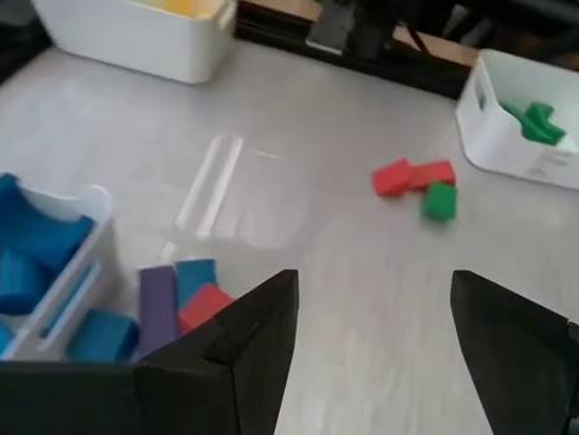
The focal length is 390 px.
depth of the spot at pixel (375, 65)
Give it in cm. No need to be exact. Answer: about 53 centimeters
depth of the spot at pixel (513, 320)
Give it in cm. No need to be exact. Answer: about 7 centimeters
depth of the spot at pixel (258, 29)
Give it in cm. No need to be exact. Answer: about 54 centimeters
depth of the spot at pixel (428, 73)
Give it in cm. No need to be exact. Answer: about 53 centimeters
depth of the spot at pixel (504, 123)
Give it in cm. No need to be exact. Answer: about 40 centimeters
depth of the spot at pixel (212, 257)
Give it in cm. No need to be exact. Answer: about 33 centimeters
